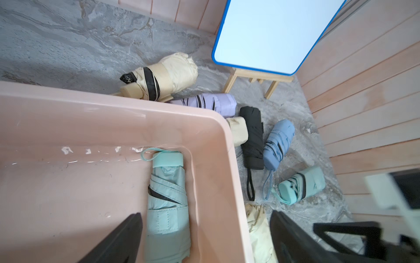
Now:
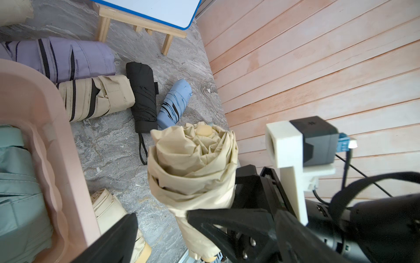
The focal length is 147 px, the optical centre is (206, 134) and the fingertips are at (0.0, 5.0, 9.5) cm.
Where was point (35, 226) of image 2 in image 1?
[184, 234]
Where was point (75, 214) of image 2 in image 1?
[232, 225]
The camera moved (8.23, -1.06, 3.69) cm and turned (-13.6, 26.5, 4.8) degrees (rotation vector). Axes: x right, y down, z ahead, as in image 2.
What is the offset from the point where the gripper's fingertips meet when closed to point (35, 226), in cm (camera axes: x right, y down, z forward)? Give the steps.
Match in image 1: (184, 234)
Lens distortion: small
Corrected for the turn = (184, 234) rotated by (13.6, -26.5, -4.8) degrees = (120, 205)
Shift in x = 120 - 35 = 85 px
Pixels from centre = 120 - 206 = -86 px
Depth = (focal length · move right - pixels from centre · move ahead) / shift = (147 · 8.23 - (-86) · 3.69) / 85 = (1209.81 - (-317.34)) / 85 = 1527.15 / 85 = 18.0 cm
Right of the camera ≈ -21.0 cm
Down from the camera ≈ 10.6 cm
From the fingertips = (right, down, depth) - fingertips = (-21.0, 10.6, 18.0) - (0.0, 5.0, 9.5) = (-21.0, 5.6, 8.5) cm
Between the fingers? no
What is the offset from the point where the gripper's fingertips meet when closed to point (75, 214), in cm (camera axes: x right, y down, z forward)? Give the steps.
Match in image 1: (232, 225)
Lens distortion: small
Corrected for the turn = (232, 225) rotated by (13.6, -26.5, -4.8) degrees = (169, 183)
Shift in x = 169 - 75 = 94 px
Pixels from centre = 169 - 206 = -37 px
Depth = (focal length · move right - pixels from centre · move ahead) / shift = (147 · 8.23 - (-37) · 3.69) / 94 = (1209.81 - (-136.53)) / 94 = 1346.34 / 94 = 14.3 cm
Right of the camera ≈ -12.8 cm
Down from the camera ≈ 7.2 cm
From the fingertips = (right, down, depth) - fingertips = (-12.8, 7.2, 14.3) - (0.0, 5.0, 9.5) = (-12.8, 2.2, 4.8) cm
Between the fingers? no
